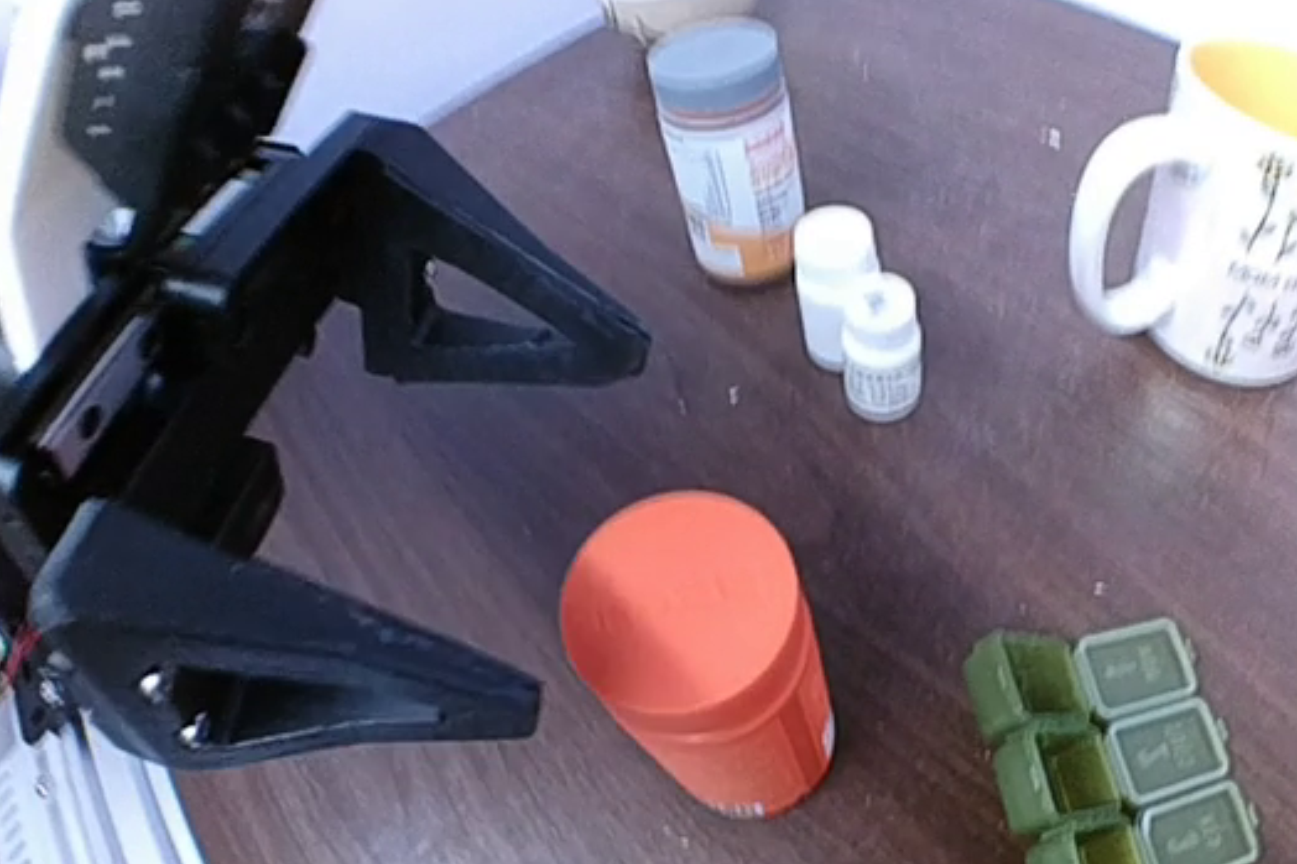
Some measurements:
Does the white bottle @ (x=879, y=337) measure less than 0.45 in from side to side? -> no
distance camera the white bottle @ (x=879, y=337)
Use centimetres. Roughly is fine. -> Somewhere near 28 cm.
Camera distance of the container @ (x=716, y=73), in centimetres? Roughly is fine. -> 28 cm from the camera.
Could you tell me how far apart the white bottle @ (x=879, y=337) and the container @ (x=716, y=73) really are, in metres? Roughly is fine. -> Close to 0.12 m.
